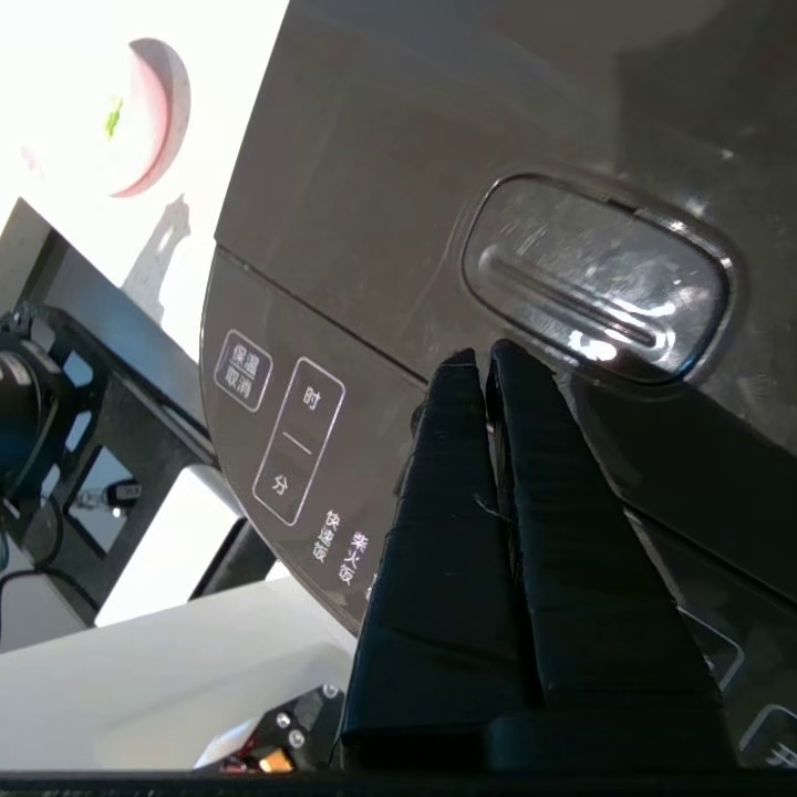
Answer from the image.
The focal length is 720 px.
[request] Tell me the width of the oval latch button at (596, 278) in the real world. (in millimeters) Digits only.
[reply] 30
